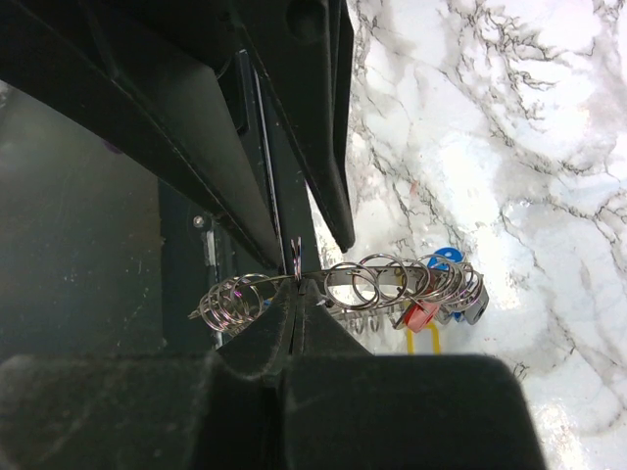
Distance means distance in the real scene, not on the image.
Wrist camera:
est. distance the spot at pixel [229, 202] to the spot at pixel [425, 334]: 21.3 centimeters
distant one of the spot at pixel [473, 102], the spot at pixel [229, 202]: the spot at pixel [473, 102]
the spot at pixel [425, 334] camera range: 28.1 centimeters
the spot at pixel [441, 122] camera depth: 32.7 centimeters
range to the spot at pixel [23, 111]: 55.4 centimeters
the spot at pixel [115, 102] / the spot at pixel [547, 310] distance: 27.8 centimeters
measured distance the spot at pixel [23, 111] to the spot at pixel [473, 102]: 61.0 centimeters
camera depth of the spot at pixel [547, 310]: 25.9 centimeters
